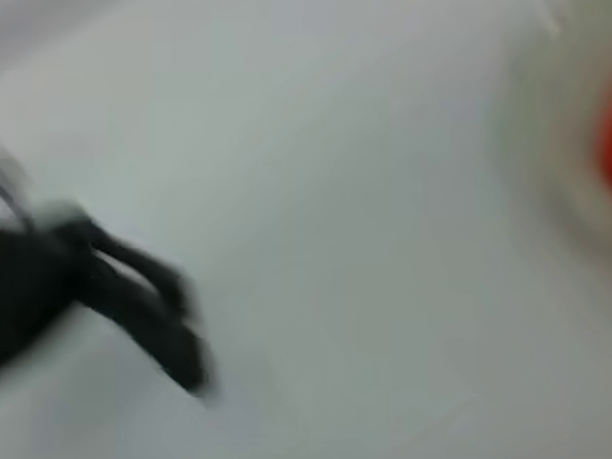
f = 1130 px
Of the surface at (x=191, y=30) and the surface at (x=491, y=458), the one in front from the camera's view is the surface at (x=491, y=458).
From the look of it, the surface at (x=28, y=443) is 20.9 inches from the camera.
From where the picture was taken, the surface at (x=598, y=161) is about 19.5 inches away.
The distance between the lens and the surface at (x=517, y=241) is 20.5 inches.
The estimated distance from the surface at (x=598, y=161) to the surface at (x=517, y=241) is 2.0 inches.
From where the picture was taken, the surface at (x=239, y=327) is about 21.4 inches away.
The depth of the surface at (x=476, y=77) is 25.6 inches.
The 3D distance between the surface at (x=191, y=30) and the surface at (x=476, y=77) comes to 11.0 inches.
